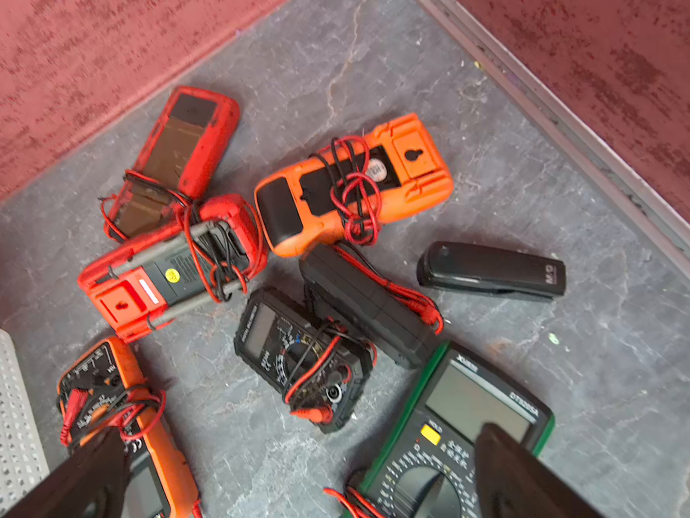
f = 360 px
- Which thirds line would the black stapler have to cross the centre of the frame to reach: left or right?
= left
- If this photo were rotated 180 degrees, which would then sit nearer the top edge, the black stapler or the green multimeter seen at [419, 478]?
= the green multimeter
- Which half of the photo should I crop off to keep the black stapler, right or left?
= left
